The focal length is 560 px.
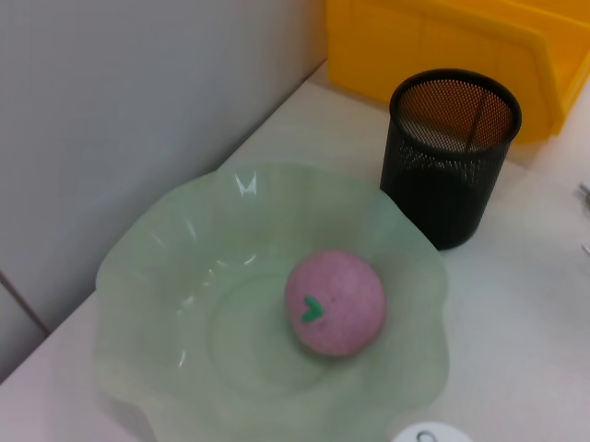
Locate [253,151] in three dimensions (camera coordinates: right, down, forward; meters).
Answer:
(-0.031, -0.063, 0.492)

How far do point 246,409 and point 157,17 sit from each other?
0.251 m

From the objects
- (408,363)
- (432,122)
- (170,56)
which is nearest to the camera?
(408,363)

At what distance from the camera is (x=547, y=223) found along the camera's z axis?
1.431 ft

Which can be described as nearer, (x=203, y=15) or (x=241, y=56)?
(x=203, y=15)

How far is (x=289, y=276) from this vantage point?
37.8 cm

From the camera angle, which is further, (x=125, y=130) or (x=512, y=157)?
(x=512, y=157)

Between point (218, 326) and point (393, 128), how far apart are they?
18.0cm

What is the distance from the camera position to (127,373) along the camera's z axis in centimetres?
34.0

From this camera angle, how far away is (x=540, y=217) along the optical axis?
44.0cm

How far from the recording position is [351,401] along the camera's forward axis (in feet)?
1.151

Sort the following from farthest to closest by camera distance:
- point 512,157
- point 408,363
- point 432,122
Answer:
point 512,157 → point 432,122 → point 408,363

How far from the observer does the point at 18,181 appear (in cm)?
32.8

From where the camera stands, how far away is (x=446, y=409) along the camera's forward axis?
1.152 feet

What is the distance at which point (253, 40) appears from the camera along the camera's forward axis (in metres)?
0.446

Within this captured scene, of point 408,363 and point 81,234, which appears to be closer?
point 408,363

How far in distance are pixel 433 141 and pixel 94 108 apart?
24.9cm

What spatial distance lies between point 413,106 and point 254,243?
0.502ft

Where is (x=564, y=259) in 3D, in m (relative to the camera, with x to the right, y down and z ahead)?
(0.202, 0.027, 0.416)

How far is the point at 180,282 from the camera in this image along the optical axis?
399 millimetres

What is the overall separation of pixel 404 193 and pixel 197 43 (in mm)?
178

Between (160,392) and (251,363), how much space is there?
6.2cm

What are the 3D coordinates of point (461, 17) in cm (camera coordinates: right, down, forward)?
(12.4, -14.8, 40.7)
